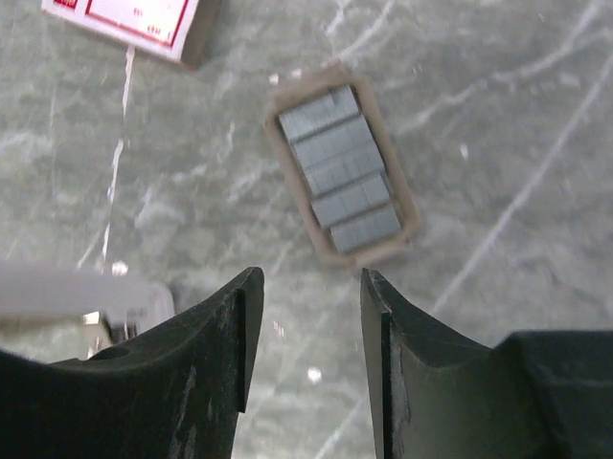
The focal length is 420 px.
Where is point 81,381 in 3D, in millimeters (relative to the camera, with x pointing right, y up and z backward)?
(-24, -16, -45)

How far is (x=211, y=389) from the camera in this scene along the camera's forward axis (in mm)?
89

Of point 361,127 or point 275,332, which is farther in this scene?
point 275,332

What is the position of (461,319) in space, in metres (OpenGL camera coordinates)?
(0.075, -0.044, -0.198)

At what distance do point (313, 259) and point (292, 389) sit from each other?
69 millimetres

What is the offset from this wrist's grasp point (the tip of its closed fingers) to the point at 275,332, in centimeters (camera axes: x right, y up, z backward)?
(-1.7, -3.4, -6.1)

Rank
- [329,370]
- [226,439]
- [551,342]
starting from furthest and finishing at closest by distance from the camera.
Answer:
1. [329,370]
2. [226,439]
3. [551,342]

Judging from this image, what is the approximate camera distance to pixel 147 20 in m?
0.18

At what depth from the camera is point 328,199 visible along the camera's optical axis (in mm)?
190

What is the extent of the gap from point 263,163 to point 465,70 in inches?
3.99

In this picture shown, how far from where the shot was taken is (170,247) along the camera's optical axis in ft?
0.69

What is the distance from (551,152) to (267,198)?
133 mm

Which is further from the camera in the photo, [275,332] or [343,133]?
[275,332]

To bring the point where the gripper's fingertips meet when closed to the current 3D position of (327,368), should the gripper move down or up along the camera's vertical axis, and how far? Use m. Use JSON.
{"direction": "down", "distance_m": 0.052}

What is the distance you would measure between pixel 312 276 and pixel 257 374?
5.9 centimetres

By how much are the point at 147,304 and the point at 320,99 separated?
0.12 m

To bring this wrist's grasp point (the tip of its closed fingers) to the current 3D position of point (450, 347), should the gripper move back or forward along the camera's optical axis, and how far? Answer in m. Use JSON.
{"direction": "back", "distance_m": 0.071}

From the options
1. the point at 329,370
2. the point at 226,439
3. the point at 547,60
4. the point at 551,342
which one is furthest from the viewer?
the point at 329,370

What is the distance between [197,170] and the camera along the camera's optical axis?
0.666 feet

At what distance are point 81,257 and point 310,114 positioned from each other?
13.7 cm

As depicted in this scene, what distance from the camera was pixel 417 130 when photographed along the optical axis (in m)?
0.19

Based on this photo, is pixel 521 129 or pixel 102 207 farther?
pixel 102 207

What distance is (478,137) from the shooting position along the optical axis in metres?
0.18

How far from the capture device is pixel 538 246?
7.43 inches

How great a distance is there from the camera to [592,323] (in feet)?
0.63

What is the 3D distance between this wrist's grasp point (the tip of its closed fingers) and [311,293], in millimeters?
57

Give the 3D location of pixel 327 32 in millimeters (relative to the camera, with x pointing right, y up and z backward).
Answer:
(9, 89, -187)
